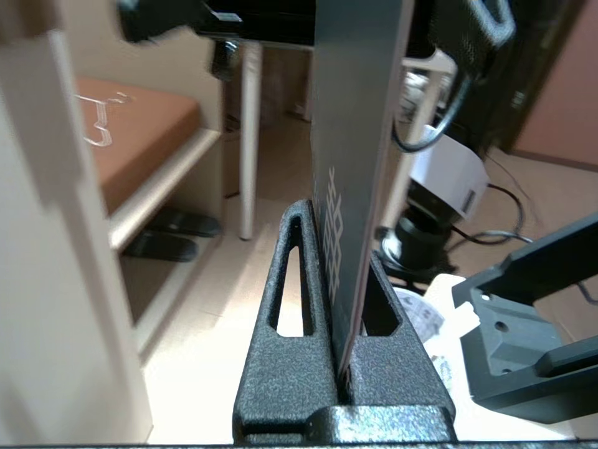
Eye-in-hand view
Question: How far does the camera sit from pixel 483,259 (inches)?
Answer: 61.7

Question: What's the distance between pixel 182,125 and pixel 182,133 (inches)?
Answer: 0.9

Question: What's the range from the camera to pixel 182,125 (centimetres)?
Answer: 108.3

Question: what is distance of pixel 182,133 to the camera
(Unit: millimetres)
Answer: 1095

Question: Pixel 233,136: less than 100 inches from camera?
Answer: yep

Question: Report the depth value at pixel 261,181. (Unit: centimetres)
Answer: 176.7

